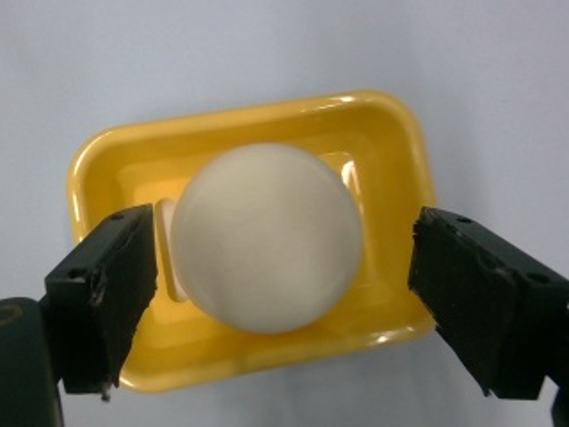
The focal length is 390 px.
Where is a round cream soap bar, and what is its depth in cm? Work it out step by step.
Pixel: (265, 235)
Edges: (214, 317), (318, 160)
Apparent size = sqrt((318 - 214)**2 + (317 - 160)**2) = 188 px
Actual size ~ 6.2 cm
Distance = focal length * actual size / apparent size = 390 * 6.2 / 188 = 12.9 cm
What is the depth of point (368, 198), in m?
0.164
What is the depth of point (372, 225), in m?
0.165
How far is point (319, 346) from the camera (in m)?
0.136
